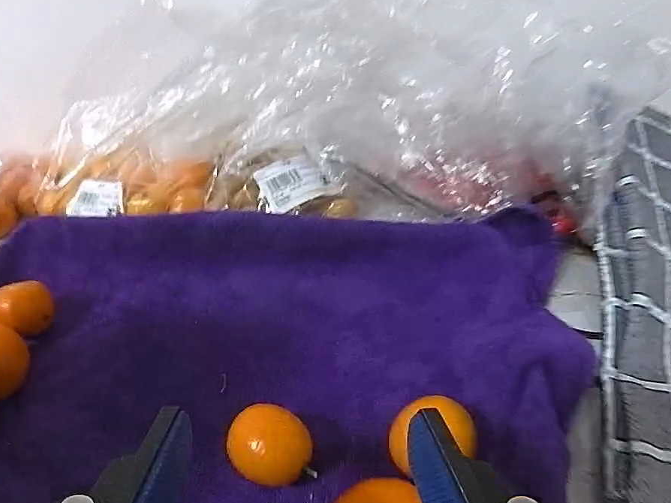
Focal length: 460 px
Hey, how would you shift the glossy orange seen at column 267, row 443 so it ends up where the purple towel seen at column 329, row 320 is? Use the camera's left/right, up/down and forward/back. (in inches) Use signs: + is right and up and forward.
+1.1, +1.6, +3.2
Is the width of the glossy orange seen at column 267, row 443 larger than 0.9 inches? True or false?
true
